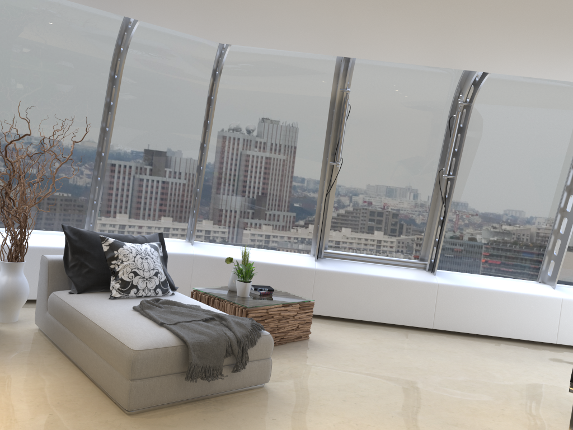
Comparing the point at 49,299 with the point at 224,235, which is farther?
the point at 224,235

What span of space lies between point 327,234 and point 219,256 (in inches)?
57.0

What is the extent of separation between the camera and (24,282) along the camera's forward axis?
4690 millimetres

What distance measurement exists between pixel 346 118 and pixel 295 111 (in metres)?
0.68

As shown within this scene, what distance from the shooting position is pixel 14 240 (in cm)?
477

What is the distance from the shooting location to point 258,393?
3.67m

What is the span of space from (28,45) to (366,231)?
14.6 ft

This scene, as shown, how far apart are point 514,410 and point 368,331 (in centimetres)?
218

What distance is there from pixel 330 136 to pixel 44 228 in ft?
11.7

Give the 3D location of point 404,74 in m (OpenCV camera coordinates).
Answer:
(1.38, -1.65, 5.81)

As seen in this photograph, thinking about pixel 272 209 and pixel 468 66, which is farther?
pixel 272 209

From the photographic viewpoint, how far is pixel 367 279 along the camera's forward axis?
6205 millimetres

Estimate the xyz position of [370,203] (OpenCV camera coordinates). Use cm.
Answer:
(109, -15, 647)

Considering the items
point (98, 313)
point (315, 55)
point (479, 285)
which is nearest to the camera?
point (98, 313)

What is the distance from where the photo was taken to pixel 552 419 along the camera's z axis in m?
3.83

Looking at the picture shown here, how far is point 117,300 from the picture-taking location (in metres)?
4.11

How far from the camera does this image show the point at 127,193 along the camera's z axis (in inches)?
241

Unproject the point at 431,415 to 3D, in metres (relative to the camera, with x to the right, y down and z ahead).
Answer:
(1.06, 1.47, 3.63)

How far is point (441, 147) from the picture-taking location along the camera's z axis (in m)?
6.20

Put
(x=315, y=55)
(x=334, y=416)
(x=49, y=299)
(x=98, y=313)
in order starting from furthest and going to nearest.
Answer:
1. (x=315, y=55)
2. (x=49, y=299)
3. (x=98, y=313)
4. (x=334, y=416)

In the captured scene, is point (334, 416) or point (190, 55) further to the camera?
point (190, 55)

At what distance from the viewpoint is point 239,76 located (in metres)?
6.03

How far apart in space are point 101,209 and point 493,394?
4701 millimetres
